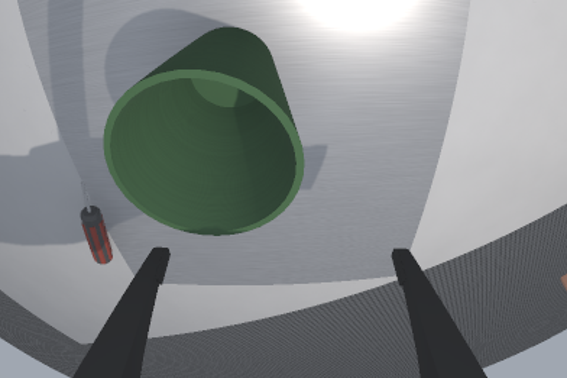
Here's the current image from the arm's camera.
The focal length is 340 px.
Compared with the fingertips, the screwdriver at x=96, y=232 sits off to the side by 16.4 centimeters to the left.
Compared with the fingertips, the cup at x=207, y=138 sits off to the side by 4.1 centimeters to the left.
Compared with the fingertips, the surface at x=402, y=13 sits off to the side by 7.1 centimeters to the right.
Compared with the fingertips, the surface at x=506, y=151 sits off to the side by 18.8 centimeters to the right.
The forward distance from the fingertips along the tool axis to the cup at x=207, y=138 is 6.5 centimeters.
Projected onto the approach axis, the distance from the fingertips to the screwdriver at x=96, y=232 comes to 8.4 centimeters.
